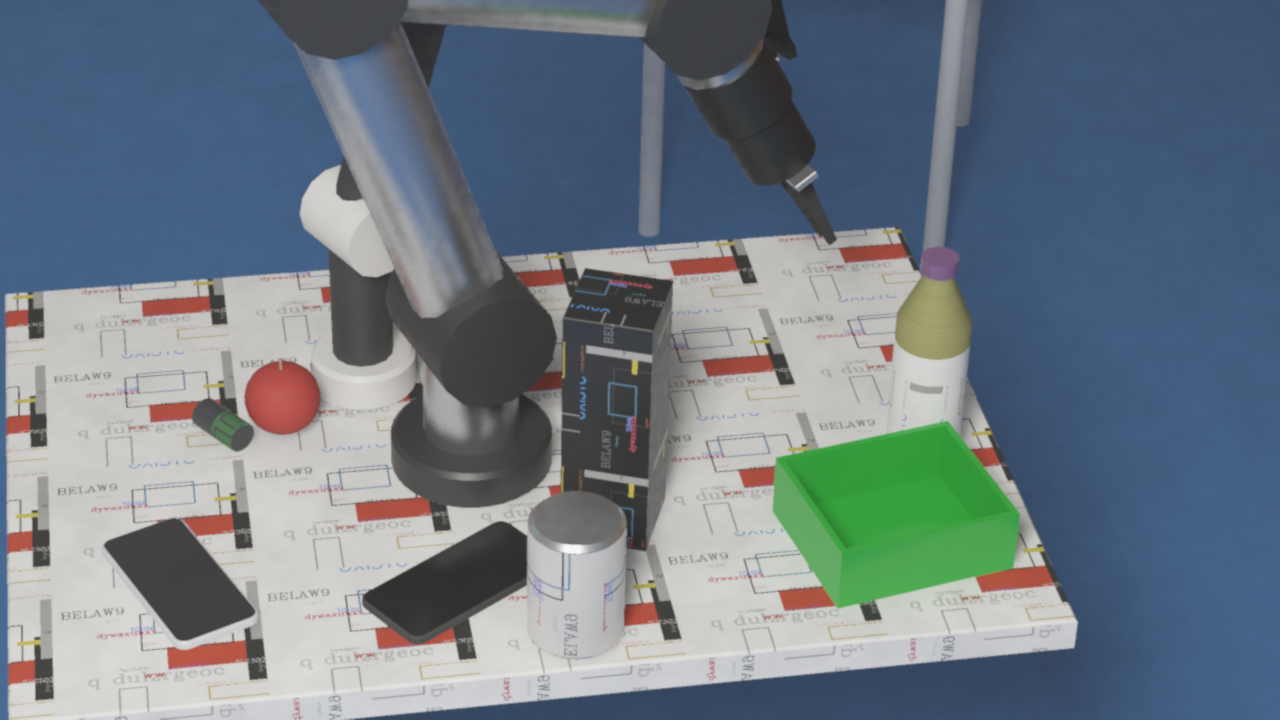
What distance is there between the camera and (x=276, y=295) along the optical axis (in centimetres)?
269.2

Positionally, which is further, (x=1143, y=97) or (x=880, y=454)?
(x=1143, y=97)

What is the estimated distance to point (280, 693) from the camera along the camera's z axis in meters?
2.260

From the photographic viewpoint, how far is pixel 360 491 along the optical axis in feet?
8.081

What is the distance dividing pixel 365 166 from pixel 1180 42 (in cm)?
249.5

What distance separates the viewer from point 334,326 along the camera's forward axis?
8.327 feet

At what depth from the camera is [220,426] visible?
2495mm

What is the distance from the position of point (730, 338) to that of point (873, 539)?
0.302 m

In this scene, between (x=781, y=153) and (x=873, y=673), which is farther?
(x=873, y=673)

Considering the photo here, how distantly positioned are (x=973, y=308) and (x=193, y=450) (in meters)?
1.641

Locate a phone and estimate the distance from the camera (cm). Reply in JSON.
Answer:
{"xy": [179, 583], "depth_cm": 234.9}

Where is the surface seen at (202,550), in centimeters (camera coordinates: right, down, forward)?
(-34.3, 14.9, 238.3)

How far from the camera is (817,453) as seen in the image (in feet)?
7.973

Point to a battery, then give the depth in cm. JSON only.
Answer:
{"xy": [223, 424], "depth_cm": 249.4}

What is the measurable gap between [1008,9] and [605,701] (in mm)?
1692

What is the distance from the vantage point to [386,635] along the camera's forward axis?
2.318m

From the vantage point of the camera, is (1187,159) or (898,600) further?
(1187,159)

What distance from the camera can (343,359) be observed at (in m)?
2.547

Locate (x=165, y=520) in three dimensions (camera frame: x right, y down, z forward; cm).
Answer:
(-37.7, 12.7, 241.3)
